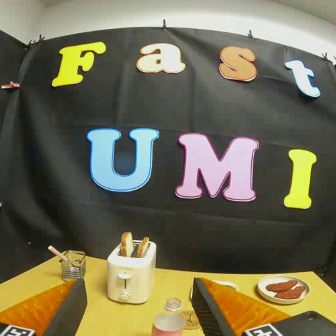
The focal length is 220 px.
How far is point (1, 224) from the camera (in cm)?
93.1
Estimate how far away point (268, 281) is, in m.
0.65
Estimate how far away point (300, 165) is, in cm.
85.2
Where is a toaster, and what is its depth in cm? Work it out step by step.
Location: (131, 271)
Endpoints: (107, 272), (154, 272)
Apparent size = 154 - 107 = 47 px
True size ≈ 12.3 cm
Distance = focal length * true size / apparent size = 220 * 12.3 / 47 = 57.6 cm
